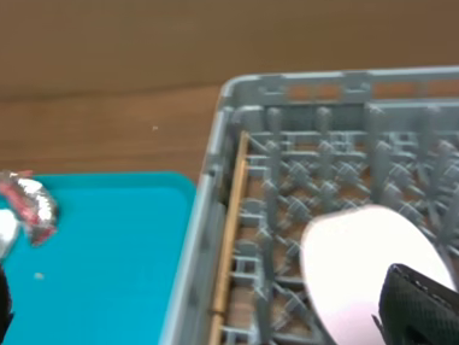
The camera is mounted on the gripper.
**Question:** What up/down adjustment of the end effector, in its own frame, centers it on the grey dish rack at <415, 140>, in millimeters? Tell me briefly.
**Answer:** You'd move 115 mm down.

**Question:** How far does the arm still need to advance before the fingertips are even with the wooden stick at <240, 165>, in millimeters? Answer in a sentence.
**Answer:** The wooden stick at <240, 165> lies ahead of the gripper tips, along the gripper axis, by 336 mm.

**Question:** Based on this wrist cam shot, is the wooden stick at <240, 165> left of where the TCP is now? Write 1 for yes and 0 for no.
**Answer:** 0

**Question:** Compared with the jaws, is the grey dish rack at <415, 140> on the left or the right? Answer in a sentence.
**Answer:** Horizontally, the grey dish rack at <415, 140> is offset from the gripper to the right.

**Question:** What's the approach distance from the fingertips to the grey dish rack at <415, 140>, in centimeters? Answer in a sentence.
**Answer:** Along where the gripper points, the separation between its tips and the grey dish rack at <415, 140> is 33.9 cm.

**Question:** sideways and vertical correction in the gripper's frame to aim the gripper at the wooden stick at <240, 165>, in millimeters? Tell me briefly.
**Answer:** Go 53 mm right and 147 mm down.

